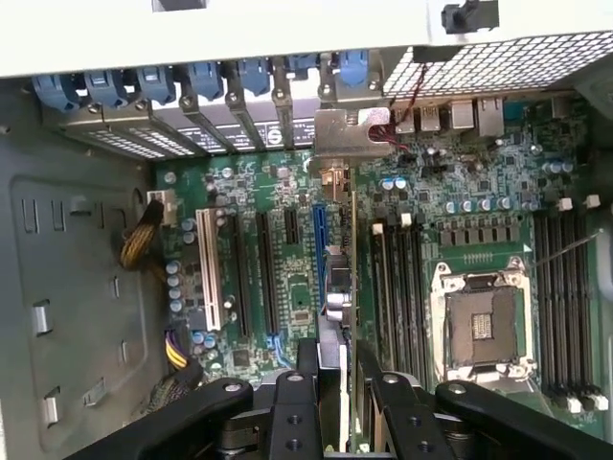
I'm about to grab the processor socket. How wide is it?
1. 0.076 m 2. 0.312 m 3. 0.154 m
1.

What's the distance from my viewpoint to the processor socket?
1. 0.491 m 2. 0.281 m
2.

